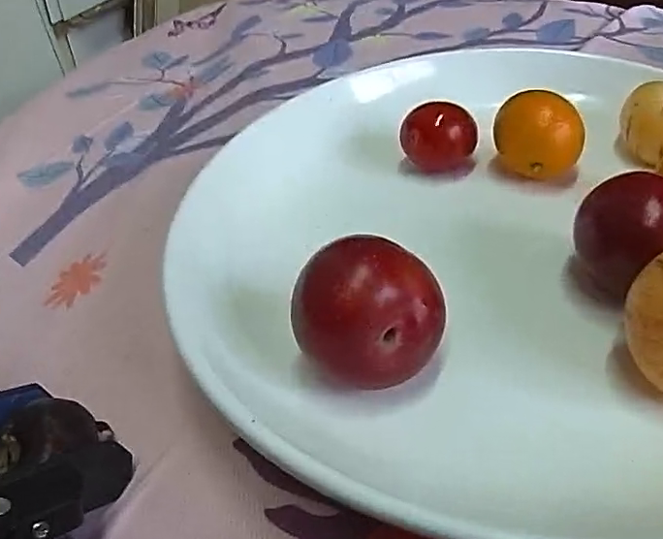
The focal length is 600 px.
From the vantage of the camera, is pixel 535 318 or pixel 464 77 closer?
pixel 535 318

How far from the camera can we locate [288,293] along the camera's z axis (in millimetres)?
198

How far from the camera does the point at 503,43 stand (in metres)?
0.371

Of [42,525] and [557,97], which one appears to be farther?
[557,97]

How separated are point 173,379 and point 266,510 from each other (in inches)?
2.39

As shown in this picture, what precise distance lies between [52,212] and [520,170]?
23.8cm

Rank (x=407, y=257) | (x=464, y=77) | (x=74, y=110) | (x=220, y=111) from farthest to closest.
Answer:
(x=74, y=110) → (x=220, y=111) → (x=464, y=77) → (x=407, y=257)

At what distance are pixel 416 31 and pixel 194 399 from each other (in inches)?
12.86

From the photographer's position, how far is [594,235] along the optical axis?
161 millimetres

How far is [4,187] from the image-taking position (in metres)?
0.346

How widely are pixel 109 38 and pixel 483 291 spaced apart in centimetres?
148.2

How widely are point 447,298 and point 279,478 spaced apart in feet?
0.250

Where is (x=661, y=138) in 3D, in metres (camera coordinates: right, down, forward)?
(0.131, -0.062, 0.218)

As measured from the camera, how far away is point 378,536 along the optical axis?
4.36 inches

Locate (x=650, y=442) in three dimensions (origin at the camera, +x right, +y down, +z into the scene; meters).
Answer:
(0.081, 0.041, 0.131)

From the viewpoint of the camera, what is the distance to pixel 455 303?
18.3 centimetres

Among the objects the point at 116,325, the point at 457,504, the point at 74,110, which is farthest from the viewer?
the point at 74,110

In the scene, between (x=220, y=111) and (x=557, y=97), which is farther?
(x=220, y=111)

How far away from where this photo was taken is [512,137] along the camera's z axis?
0.221 metres

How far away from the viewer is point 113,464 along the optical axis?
0.493 feet

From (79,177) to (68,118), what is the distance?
0.388 ft

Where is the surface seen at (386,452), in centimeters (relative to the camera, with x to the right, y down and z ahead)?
(1.3, 4.4, 14.0)

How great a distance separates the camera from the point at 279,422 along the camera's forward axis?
0.131m
